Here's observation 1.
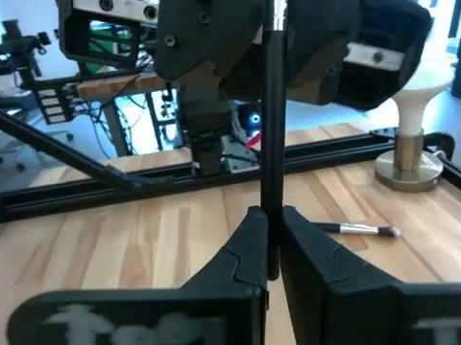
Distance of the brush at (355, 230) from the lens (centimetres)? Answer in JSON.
{"value_cm": 39.3}
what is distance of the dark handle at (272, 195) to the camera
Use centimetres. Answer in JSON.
{"value_cm": 10.1}
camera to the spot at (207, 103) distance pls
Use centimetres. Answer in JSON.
{"value_cm": 46.9}
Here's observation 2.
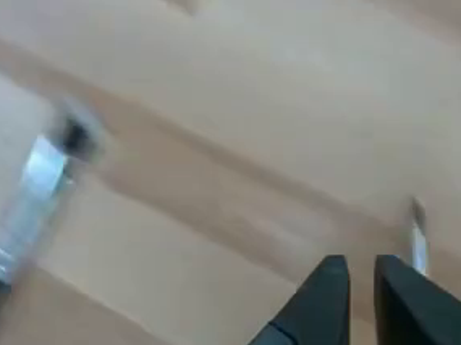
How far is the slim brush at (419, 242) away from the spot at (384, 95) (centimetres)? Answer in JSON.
{"value_cm": 4.2}
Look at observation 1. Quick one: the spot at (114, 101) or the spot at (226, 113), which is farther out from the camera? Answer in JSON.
{"value": "spot at (114, 101)"}
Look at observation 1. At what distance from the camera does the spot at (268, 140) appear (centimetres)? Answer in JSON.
{"value_cm": 10.0}
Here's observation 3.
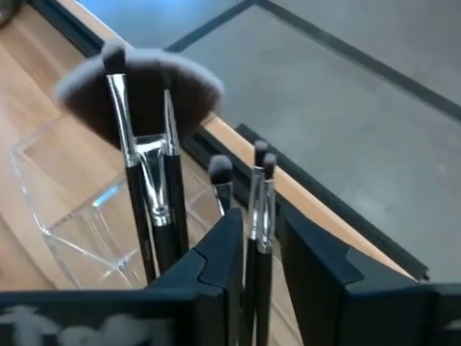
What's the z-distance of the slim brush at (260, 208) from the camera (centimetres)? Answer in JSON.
{"value_cm": 11.5}
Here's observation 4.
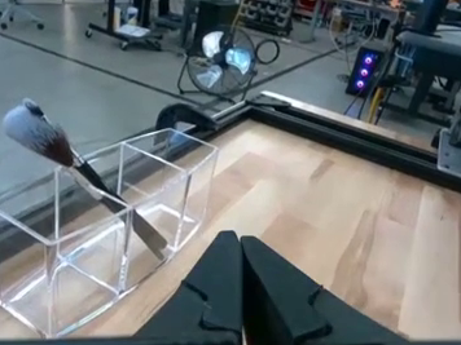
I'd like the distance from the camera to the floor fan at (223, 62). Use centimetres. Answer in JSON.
{"value_cm": 310.9}
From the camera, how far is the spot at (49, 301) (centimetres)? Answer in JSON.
{"value_cm": 27.3}
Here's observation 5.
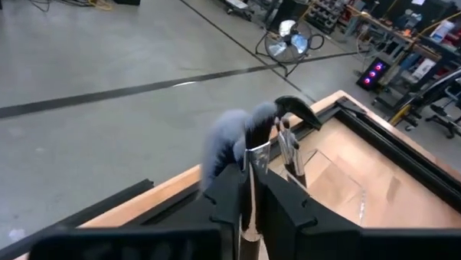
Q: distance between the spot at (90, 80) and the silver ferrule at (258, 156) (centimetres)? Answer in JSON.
{"value_cm": 172.5}
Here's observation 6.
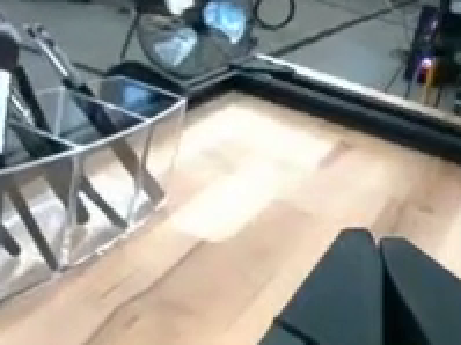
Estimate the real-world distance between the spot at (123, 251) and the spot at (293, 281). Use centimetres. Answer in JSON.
{"value_cm": 8.7}
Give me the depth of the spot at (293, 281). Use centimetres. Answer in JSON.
{"value_cm": 39.1}
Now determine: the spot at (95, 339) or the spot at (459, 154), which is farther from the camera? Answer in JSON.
{"value": "spot at (459, 154)"}
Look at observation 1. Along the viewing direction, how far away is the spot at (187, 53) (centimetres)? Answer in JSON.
{"value_cm": 13.8}
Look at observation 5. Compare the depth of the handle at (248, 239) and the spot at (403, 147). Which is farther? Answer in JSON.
{"value": "spot at (403, 147)"}
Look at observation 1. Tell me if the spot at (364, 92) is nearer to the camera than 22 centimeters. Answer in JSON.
{"value": true}
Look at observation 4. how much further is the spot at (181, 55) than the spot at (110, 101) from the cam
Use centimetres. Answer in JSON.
{"value_cm": 126.1}
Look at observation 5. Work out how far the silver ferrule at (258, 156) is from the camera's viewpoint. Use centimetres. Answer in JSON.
{"value_cm": 10.2}
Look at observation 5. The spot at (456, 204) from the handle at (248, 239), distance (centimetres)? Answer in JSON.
{"value_cm": 47.7}
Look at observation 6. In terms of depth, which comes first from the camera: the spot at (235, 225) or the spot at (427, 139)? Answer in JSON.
{"value": "spot at (235, 225)"}
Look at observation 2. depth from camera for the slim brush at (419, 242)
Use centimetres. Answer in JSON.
{"value_cm": 13.6}
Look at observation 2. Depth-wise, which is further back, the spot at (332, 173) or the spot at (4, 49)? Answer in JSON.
{"value": "spot at (4, 49)"}
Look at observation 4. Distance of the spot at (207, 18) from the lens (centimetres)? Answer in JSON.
{"value_cm": 362.3}
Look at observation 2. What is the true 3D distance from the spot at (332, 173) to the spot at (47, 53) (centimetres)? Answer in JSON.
{"value_cm": 9.7}
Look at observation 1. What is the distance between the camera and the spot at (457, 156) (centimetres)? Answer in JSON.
{"value_cm": 207.2}
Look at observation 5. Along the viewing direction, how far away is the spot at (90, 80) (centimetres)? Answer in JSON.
{"value_cm": 154.5}
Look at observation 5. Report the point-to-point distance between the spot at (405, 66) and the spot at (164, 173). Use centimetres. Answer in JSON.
{"value_cm": 353.4}
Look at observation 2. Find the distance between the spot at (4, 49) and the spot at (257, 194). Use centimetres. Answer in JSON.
{"value_cm": 9.5}
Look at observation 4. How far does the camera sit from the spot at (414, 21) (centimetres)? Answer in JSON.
{"value_cm": 89.8}
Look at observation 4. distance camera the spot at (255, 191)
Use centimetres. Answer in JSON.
{"value_cm": 46.3}
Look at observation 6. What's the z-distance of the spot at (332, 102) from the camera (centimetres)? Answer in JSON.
{"value_cm": 60.1}
